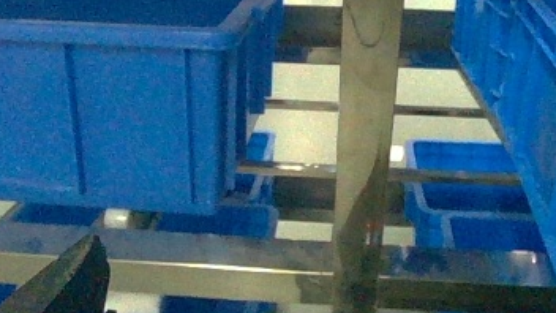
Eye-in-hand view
* **the shelf post @ (375, 19) side relative to gripper (left/right):** right
* **fingers to the shelf post @ (375, 19) forward along the approach axis (inches):** 11.7
